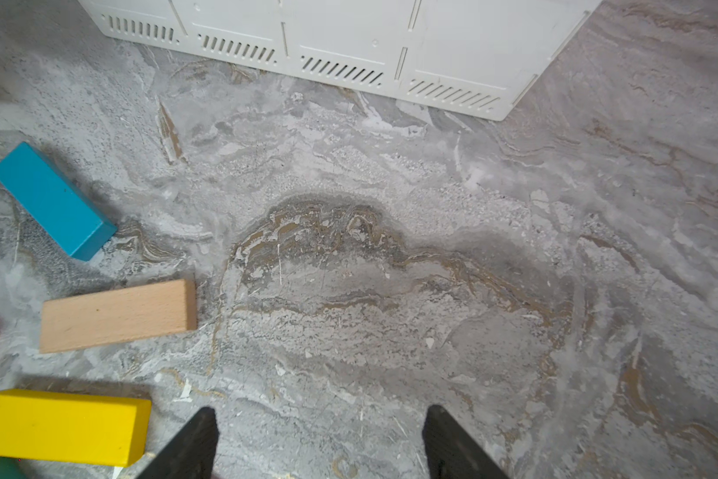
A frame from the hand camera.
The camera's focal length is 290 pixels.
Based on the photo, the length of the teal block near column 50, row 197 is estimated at 9 centimetres.
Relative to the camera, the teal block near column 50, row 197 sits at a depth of 20 centimetres.
